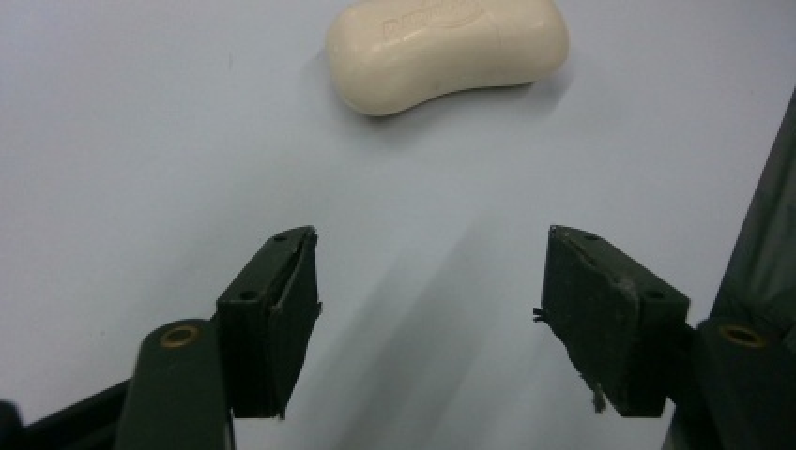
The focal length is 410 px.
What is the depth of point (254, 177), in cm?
15.5
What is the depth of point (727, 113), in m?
0.165
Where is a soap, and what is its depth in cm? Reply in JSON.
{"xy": [415, 51], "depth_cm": 14.2}
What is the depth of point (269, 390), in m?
0.069
